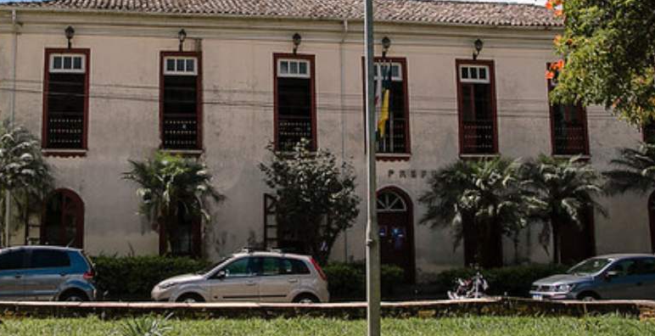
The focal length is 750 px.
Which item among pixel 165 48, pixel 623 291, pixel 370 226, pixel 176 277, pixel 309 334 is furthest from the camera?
pixel 165 48

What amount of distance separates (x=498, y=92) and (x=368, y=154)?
653 inches

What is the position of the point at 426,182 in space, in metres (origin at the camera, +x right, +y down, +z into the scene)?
(2.84, 0.40, 22.83)

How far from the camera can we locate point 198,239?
67.5 ft

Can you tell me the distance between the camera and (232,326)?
11.4 meters

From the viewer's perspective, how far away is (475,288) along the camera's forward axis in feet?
58.7

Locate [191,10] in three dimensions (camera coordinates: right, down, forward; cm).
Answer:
(-401, -464, 2170)

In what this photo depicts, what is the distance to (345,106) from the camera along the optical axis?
22.4 meters

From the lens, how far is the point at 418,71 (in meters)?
23.4

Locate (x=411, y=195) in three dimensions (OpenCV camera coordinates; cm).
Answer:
(240, 80, 2284)

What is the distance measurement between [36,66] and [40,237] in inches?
188

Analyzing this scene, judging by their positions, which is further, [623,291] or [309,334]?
[623,291]

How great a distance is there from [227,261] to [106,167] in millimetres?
7062

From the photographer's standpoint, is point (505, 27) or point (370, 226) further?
point (505, 27)

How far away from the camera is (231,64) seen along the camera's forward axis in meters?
21.8

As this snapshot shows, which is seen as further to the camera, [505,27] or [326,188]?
[505,27]

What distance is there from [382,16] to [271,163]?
5989 millimetres

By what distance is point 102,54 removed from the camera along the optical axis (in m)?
20.8

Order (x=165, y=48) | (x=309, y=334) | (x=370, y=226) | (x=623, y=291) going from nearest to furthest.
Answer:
(x=370, y=226), (x=309, y=334), (x=623, y=291), (x=165, y=48)

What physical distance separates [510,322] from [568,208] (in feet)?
29.1

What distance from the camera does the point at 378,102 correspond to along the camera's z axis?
1244 centimetres

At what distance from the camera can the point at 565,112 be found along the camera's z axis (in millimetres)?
24657

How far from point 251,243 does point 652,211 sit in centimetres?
1251
